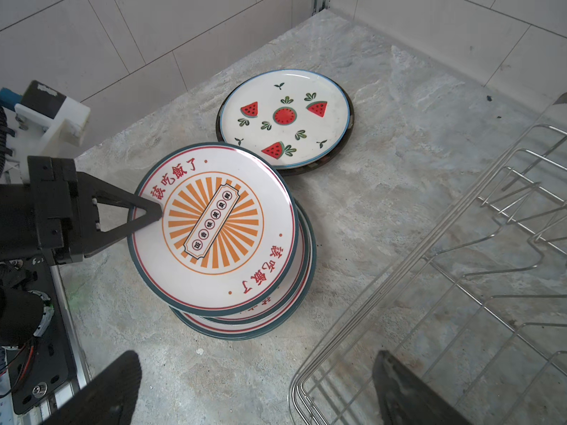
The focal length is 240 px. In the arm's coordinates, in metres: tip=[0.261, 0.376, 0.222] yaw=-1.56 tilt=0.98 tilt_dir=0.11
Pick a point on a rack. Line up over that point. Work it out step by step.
Rack: pixel (486, 310)
Going straight down, the gripper lands at: (271, 368)
Offset right in the picture ≈ 0.243 m
Offset up in the picture ≈ 0.052 m
Picture right, in the arm's axes = (cos(yaw), sin(yaw)) = (cos(-1.56), sin(-1.56)) = (0.011, -1.000)
Picture up, in the arm's axes = (-sin(yaw), cos(yaw)) = (1.000, 0.011)
Move = offset right × picture right + offset up × picture up = 0.243 × (0.011, -1.000) + 0.052 × (1.000, 0.011) = (0.055, -0.242) m
New position = tip + move = (0.261, 0.376) + (0.055, -0.242) = (0.316, 0.134) m
Distance to move = √(0.055² + (-0.242)²) = 0.248 m
Lined up before moving (within 0.02 m)? 0.248 ≥ 0.02, so no
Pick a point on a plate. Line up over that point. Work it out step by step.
Plate: pixel (214, 255)
Going straight down, the gripper lands at: (271, 368)
Offset right in the picture ≈ -0.054 m
Offset up in the picture ≈ 0.100 m
Picture right, in the arm's axes = (cos(yaw), sin(yaw)) = (cos(-1.56), sin(-1.56)) = (0.011, -1.000)
Picture up, in the arm's axes = (-sin(yaw), cos(yaw)) = (1.000, 0.011)
Move = offset right × picture right + offset up × picture up = -0.054 × (0.011, -1.000) + 0.100 × (1.000, 0.011) = (0.099, 0.055) m
New position = tip + move = (0.261, 0.376) + (0.099, 0.055) = (0.360, 0.431) m
Distance to move = √(0.099² + 0.055²) = 0.113 m
Lined up before moving (within 0.02 m)? 0.113 ≥ 0.02, so no
